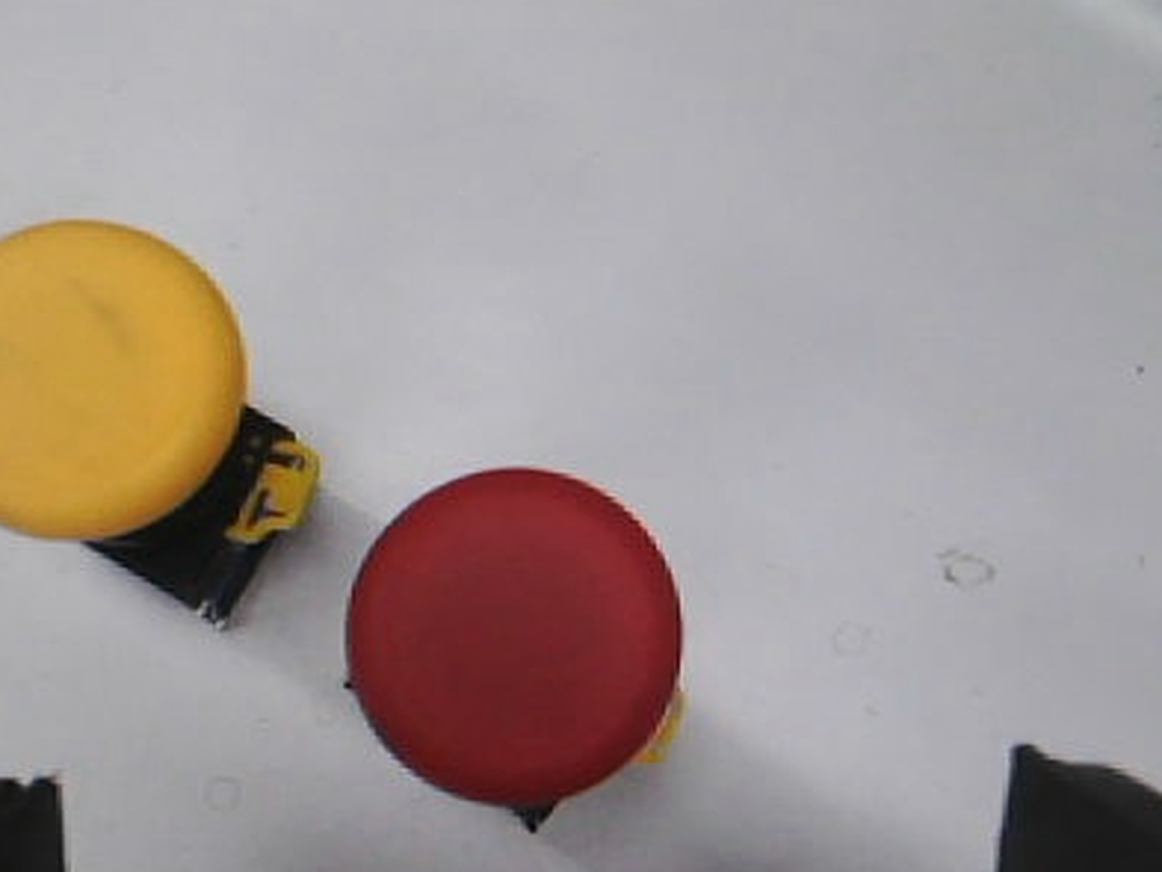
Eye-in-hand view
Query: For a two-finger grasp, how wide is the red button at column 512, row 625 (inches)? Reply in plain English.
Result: The red button at column 512, row 625 is approximately 1.5 in in width.
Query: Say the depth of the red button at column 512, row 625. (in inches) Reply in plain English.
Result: The distance between the lens and the red button at column 512, row 625 is 6.4 in.
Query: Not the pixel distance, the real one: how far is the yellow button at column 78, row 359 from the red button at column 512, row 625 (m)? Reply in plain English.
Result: As the crow flies, the yellow button at column 78, row 359 to the red button at column 512, row 625 is 0.059 m.
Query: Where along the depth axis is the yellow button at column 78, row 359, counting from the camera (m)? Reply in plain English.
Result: From where the picture was taken, the yellow button at column 78, row 359 is about 0.167 m away.
